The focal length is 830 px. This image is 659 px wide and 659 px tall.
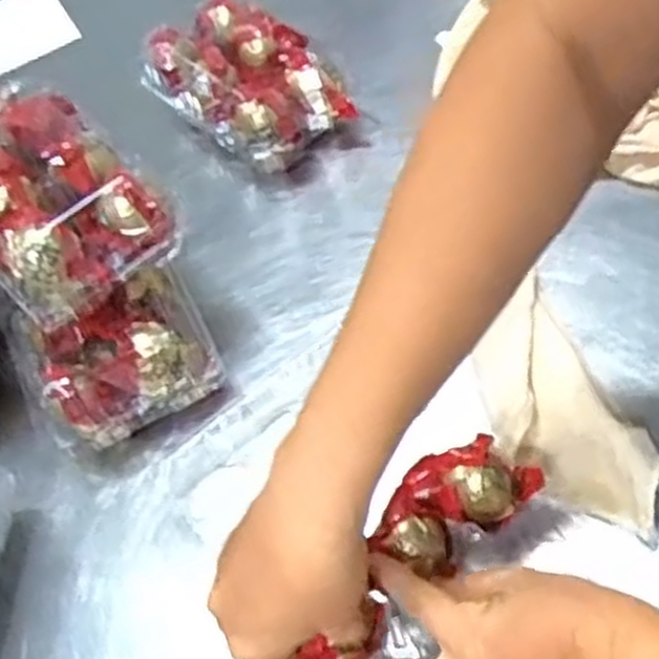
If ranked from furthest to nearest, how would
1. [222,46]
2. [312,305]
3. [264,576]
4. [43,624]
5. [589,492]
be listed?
[222,46] > [312,305] > [43,624] > [589,492] > [264,576]

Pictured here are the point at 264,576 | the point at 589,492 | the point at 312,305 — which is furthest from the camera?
the point at 312,305

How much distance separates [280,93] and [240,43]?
7.3cm

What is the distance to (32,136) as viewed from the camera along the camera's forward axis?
563 millimetres

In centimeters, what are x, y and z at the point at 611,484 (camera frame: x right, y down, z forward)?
(17.3, 9.6, 48.6)

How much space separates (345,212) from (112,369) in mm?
220

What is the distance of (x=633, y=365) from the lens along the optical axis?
53.7 centimetres

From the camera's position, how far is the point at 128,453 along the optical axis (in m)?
0.583

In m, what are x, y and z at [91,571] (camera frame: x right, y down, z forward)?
(-0.145, 0.152, 0.545)

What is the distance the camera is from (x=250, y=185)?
0.695m

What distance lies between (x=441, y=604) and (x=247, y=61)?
46.5cm

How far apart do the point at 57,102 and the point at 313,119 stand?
0.184 meters

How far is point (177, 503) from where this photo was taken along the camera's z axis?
0.567 m

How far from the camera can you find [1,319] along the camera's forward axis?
0.640m

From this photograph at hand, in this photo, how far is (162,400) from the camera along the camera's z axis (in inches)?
22.04

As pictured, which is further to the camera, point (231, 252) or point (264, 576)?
point (231, 252)

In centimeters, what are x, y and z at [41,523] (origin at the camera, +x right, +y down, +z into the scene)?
(-18.2, 12.6, 56.9)

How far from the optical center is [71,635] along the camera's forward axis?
53.1 cm

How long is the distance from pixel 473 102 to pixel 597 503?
0.922ft

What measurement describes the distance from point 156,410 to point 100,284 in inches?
3.53

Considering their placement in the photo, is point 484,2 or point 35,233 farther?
point 484,2

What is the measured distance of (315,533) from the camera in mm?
342
